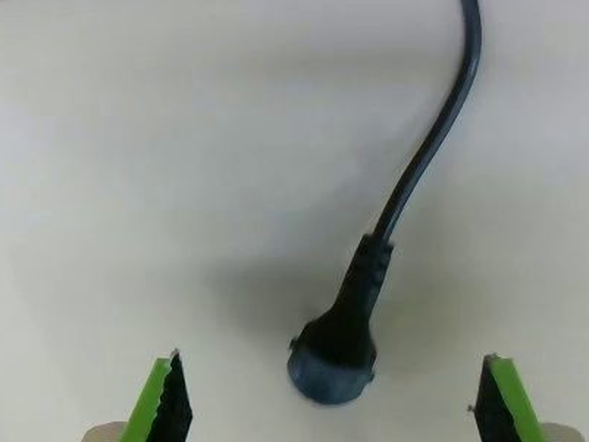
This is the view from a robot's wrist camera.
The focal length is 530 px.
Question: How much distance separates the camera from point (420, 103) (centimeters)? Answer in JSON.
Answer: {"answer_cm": 20.0}

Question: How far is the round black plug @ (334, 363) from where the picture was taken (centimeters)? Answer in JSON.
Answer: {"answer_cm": 18.1}

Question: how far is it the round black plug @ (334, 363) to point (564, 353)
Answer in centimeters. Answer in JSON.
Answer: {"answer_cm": 10.7}

